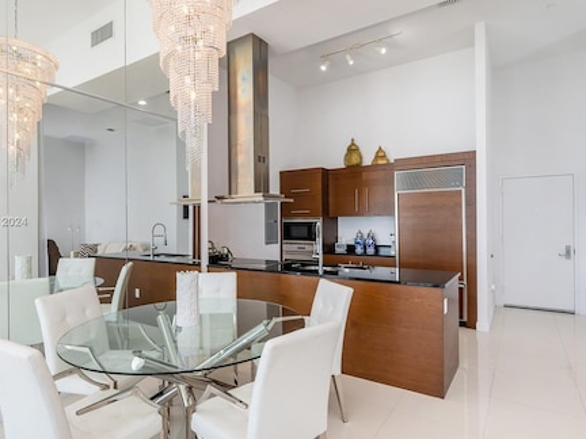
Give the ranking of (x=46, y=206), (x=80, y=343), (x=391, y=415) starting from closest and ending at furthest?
(x=80, y=343) < (x=391, y=415) < (x=46, y=206)

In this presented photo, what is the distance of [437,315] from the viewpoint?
267cm

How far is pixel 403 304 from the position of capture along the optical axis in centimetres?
281

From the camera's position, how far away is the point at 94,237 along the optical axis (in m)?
3.72

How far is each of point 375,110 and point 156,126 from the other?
343 centimetres

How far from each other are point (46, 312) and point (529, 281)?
609 cm

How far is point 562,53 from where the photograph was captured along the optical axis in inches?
202

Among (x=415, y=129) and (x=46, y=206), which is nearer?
(x=46, y=206)

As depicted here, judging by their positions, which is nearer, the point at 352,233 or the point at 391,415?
the point at 391,415

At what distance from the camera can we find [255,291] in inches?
140

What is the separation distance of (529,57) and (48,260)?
667 cm

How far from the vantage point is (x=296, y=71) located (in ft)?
18.8

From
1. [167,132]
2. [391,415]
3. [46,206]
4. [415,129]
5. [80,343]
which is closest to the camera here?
[80,343]

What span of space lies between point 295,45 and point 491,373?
13.1 feet

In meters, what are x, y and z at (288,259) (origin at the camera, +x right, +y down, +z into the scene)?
(-0.08, 0.66, 5.81)

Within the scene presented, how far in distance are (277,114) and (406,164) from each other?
2386 millimetres

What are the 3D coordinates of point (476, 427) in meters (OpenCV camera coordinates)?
(1.20, 1.36, 2.30)

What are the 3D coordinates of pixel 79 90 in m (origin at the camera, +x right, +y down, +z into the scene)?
(-2.14, -1.30, 3.49)

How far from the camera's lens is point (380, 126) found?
5.79 metres

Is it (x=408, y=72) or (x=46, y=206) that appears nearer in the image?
(x=46, y=206)

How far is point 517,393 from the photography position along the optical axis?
2752 millimetres

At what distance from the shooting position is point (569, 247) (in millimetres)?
5163

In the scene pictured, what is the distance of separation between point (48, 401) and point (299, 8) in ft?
11.7
